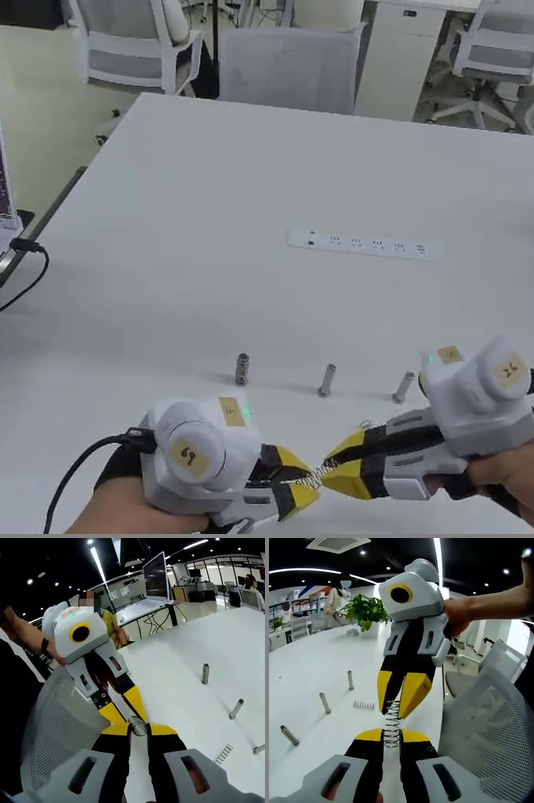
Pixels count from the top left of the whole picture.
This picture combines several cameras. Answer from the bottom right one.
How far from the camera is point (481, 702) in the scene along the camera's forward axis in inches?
8.05

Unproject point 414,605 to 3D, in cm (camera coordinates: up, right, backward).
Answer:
(7.9, 1.6, -12.6)

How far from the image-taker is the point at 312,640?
70.8cm

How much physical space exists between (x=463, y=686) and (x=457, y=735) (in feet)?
2.638

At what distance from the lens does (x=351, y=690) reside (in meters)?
0.308

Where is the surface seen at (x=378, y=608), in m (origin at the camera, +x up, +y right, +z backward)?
(0.410, -0.144, -0.680)

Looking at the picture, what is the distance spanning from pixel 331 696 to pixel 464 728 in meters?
0.344

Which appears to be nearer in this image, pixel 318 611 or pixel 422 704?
pixel 422 704

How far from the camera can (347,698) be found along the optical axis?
10.93 inches

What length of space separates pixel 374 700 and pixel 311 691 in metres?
0.198

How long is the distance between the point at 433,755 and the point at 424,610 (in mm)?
146

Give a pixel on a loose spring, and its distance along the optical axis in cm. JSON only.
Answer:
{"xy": [364, 704], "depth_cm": 26.9}

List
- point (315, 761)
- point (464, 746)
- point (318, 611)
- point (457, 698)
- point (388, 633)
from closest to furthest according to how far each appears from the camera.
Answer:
point (315, 761) < point (464, 746) < point (457, 698) < point (388, 633) < point (318, 611)

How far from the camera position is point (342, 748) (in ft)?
0.520

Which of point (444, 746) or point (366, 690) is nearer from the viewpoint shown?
point (444, 746)

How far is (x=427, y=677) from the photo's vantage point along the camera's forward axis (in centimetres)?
11.1

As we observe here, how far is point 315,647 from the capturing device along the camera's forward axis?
58.1cm

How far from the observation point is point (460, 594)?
3977 millimetres
